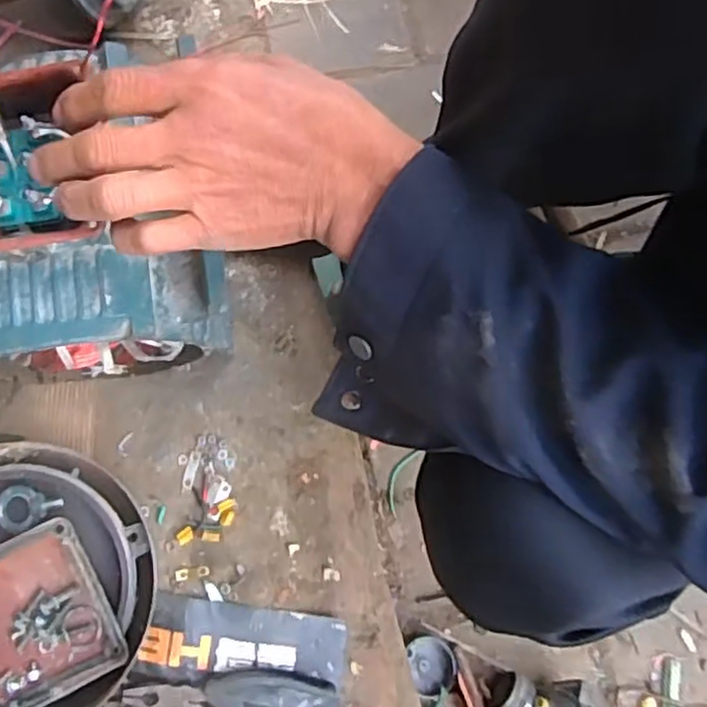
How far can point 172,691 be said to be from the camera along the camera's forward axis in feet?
1.73

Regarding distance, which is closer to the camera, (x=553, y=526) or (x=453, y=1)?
(x=553, y=526)

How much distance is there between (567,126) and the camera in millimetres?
261

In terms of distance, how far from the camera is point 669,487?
28.5cm

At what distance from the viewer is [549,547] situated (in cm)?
35.2

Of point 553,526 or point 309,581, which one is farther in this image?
point 309,581

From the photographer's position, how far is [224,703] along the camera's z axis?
538mm

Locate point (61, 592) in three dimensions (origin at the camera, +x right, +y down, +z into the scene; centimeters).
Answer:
(-20.8, 16.9, 46.3)

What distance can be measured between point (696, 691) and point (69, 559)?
26.18 inches

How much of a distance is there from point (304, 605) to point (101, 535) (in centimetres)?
18.3

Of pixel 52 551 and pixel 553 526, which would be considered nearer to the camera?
pixel 553 526

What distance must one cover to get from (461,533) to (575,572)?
65 mm

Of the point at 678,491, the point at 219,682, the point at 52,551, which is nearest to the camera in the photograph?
the point at 678,491

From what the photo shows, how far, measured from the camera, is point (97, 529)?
48.9 cm

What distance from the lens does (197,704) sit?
1.734 feet

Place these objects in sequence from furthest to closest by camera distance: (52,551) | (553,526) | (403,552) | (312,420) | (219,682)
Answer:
(403,552) > (312,420) > (219,682) > (52,551) > (553,526)

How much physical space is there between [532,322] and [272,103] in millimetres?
145

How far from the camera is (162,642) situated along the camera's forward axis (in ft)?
1.77

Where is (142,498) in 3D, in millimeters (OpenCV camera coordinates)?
(-180, 121, 559)

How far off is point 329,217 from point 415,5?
693 mm

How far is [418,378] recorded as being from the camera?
32.5 centimetres

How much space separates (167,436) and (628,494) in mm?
385

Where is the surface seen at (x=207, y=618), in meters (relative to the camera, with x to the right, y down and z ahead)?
(-0.122, 0.213, 0.551)
